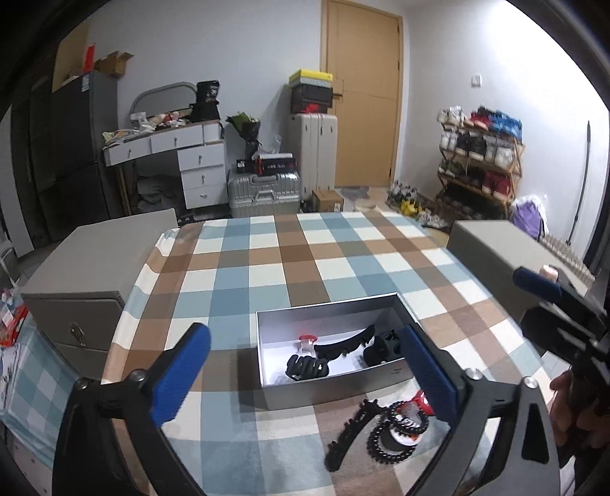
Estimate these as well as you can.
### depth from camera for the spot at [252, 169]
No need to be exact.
1457 millimeters

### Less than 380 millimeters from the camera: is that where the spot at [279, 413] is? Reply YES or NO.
YES

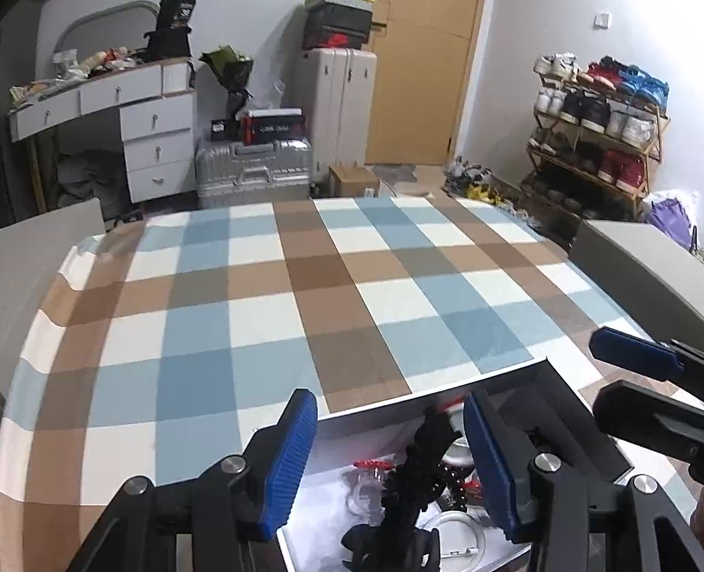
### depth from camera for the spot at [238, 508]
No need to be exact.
61 millimeters

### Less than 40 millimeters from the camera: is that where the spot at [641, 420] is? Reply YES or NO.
NO

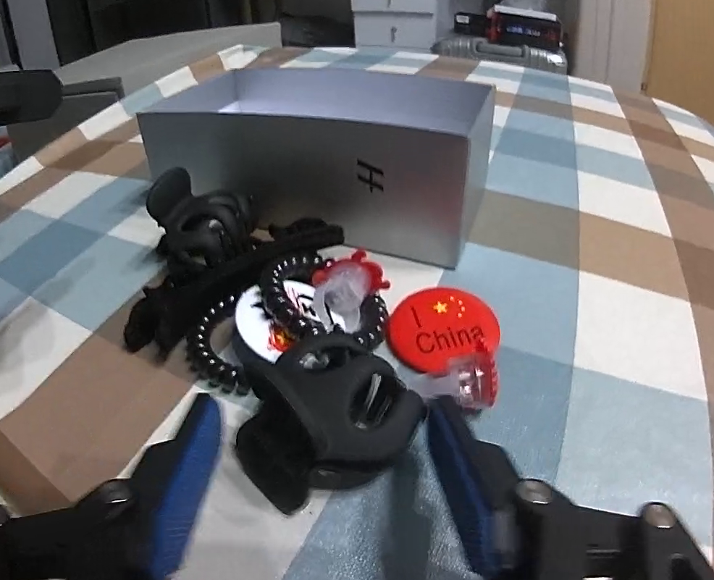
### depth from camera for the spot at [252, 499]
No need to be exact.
119 millimeters

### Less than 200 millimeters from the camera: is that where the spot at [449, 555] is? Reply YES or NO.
YES

